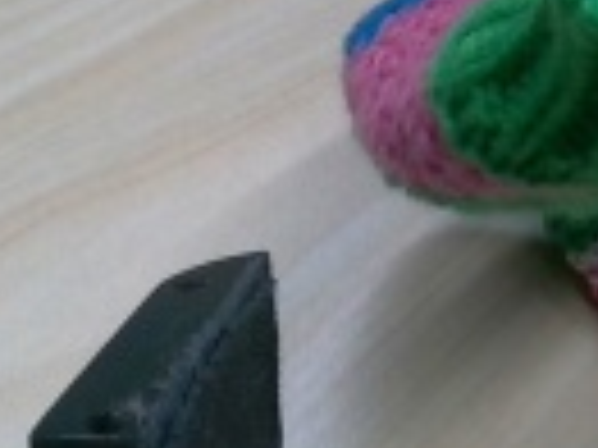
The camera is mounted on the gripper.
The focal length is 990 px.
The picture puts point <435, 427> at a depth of 0.142 metres.
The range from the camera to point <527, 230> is 0.165 metres.
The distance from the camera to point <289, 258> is 0.162 metres.
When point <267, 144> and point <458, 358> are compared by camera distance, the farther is point <267, 144>.
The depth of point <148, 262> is 0.162 metres.
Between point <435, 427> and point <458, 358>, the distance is 0.012 metres.
